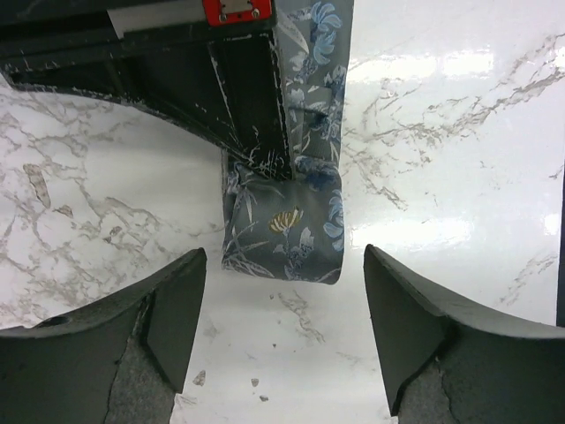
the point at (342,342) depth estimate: 20.8 centimeters
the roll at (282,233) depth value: 15.1 centimeters
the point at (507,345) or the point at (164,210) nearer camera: the point at (507,345)
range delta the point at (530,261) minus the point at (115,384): 13.0 centimeters
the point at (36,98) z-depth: 19.0 centimeters
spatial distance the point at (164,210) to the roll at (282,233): 8.4 centimeters
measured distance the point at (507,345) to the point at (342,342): 16.4 centimeters
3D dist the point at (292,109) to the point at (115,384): 14.1 centimeters
